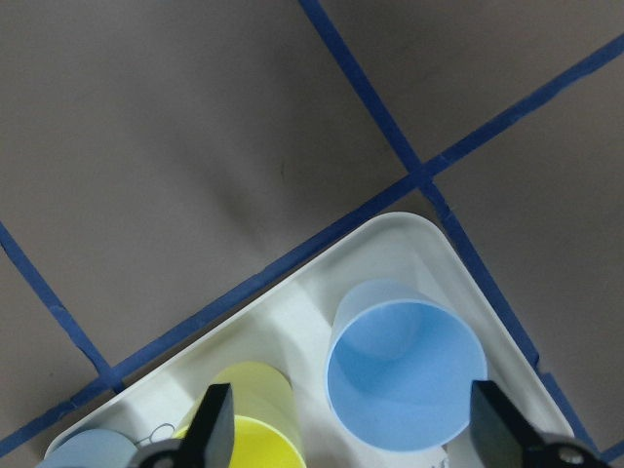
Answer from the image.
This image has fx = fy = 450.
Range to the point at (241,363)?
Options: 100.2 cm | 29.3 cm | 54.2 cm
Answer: 29.3 cm
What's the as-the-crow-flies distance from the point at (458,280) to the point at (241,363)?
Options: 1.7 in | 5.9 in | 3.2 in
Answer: 5.9 in
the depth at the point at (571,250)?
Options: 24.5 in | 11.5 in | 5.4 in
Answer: 11.5 in
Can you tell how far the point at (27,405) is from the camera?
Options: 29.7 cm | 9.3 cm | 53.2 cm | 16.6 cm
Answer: 29.7 cm
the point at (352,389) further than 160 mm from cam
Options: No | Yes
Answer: Yes
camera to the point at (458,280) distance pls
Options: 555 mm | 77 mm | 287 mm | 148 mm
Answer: 287 mm
